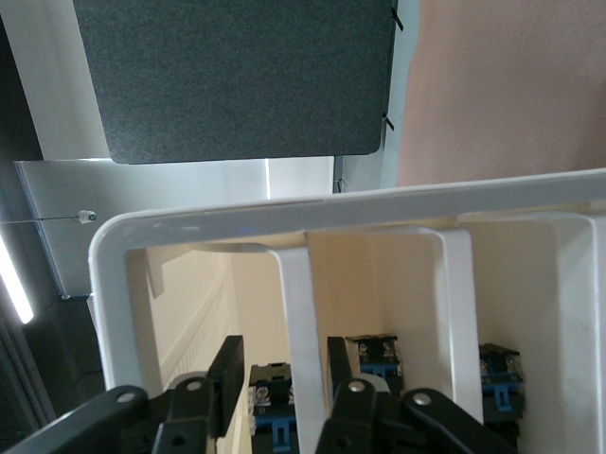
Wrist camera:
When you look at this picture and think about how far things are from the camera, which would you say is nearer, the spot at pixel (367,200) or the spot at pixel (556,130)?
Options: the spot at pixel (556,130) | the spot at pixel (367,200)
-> the spot at pixel (367,200)
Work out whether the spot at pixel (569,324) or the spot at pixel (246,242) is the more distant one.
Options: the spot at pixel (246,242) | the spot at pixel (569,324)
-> the spot at pixel (569,324)
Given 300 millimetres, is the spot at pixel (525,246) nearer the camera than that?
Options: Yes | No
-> Yes
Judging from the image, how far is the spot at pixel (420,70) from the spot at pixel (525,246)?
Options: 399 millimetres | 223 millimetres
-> 399 millimetres
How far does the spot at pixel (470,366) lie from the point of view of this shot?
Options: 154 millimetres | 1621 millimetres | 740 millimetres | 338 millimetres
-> 154 millimetres
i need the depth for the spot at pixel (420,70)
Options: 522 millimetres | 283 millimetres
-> 522 millimetres
